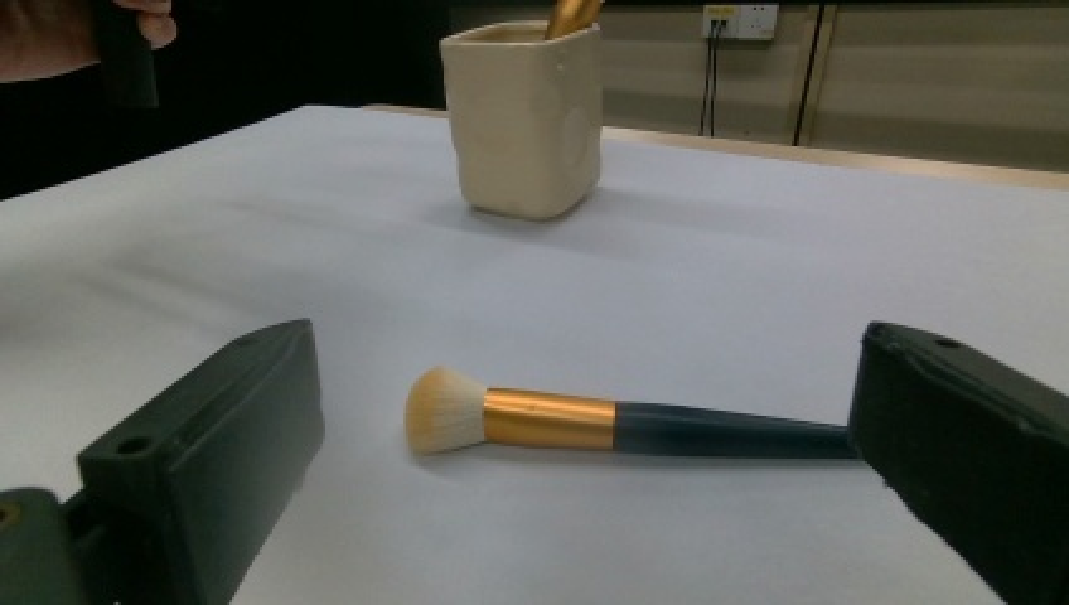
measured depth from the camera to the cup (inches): 12.0
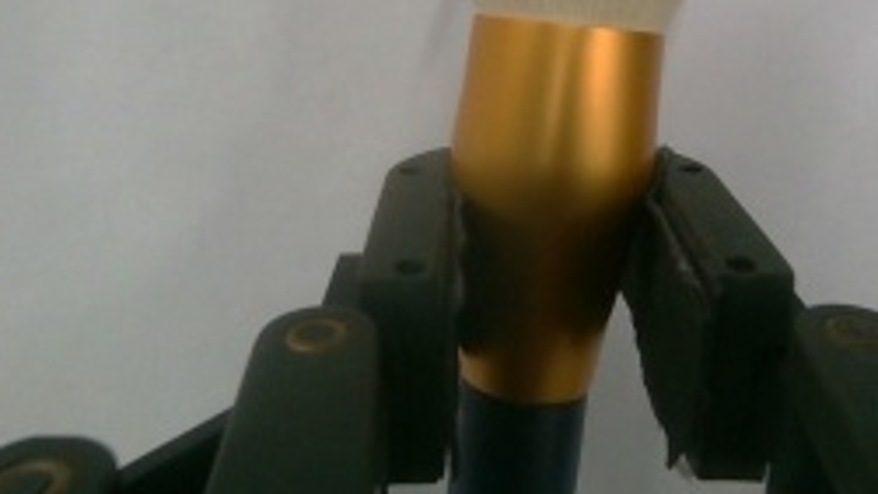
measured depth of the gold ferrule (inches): 3.3
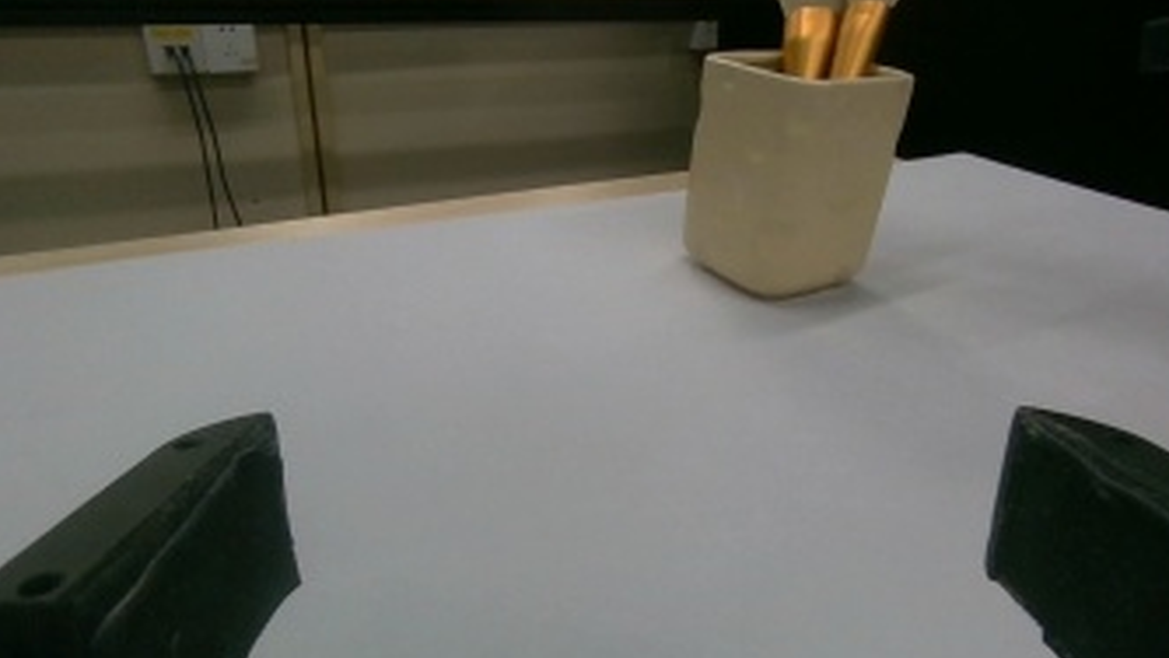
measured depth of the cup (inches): 13.6
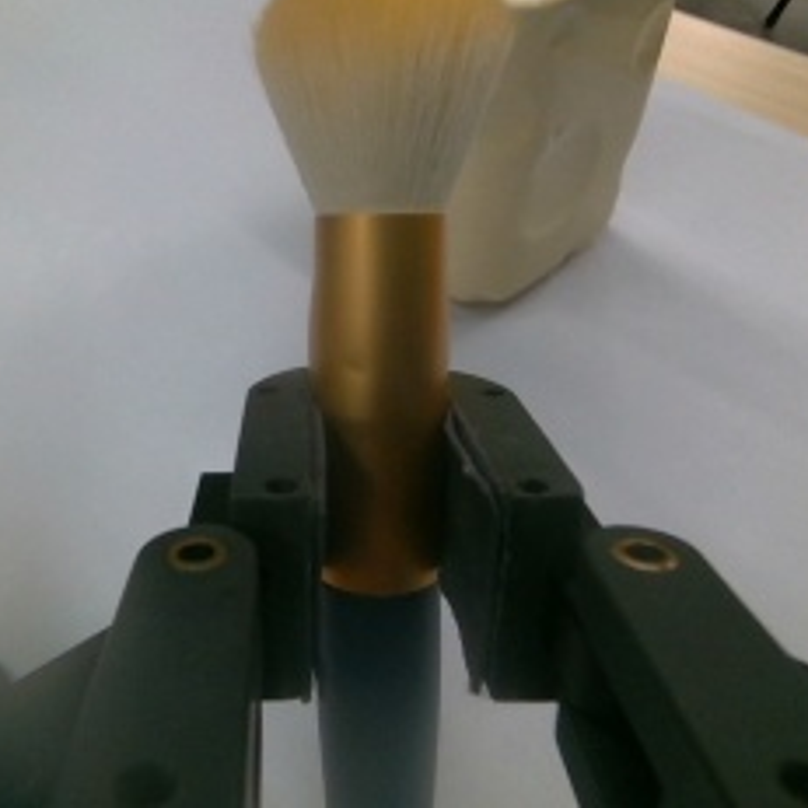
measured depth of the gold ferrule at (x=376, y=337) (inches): 3.1
